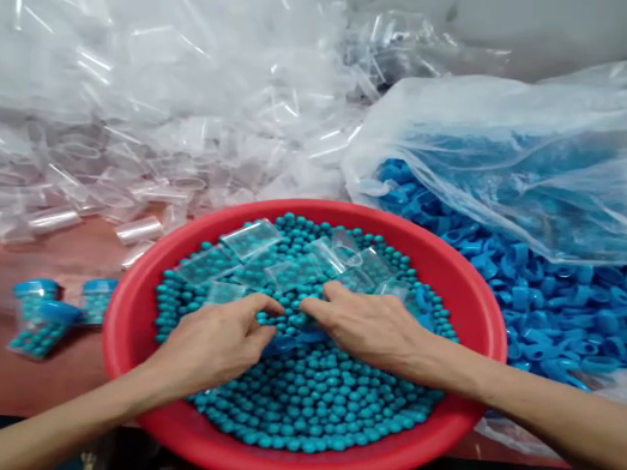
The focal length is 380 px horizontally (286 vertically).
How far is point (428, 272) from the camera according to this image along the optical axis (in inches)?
15.49

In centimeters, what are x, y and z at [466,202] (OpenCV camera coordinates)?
(17.9, -4.7, 44.5)

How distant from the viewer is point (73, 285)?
430mm

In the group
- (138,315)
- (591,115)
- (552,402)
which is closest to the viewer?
(552,402)

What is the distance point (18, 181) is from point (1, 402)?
34.8 cm

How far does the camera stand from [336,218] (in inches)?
16.16

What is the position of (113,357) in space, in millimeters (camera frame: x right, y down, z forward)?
(-147, 119, 269)

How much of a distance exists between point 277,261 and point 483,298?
0.206 meters

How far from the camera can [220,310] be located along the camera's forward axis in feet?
0.847

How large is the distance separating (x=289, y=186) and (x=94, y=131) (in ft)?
0.939

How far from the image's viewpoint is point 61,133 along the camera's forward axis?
55.7 cm

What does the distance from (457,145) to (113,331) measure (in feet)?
1.255

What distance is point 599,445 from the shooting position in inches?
7.67

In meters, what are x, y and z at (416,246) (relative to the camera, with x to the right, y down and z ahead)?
(0.110, 0.018, 0.399)

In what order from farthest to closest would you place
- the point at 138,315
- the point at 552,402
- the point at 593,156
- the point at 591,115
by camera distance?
the point at 593,156
the point at 591,115
the point at 138,315
the point at 552,402

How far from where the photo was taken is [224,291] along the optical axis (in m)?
0.365

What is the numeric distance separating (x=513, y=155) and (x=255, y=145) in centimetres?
31.2

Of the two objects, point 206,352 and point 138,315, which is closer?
point 206,352

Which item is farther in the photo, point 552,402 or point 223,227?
point 223,227

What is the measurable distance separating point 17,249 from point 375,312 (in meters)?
0.433

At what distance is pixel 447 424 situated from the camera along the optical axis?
0.253 metres

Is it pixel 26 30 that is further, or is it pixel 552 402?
pixel 26 30

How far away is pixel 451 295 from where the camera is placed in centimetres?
37.2
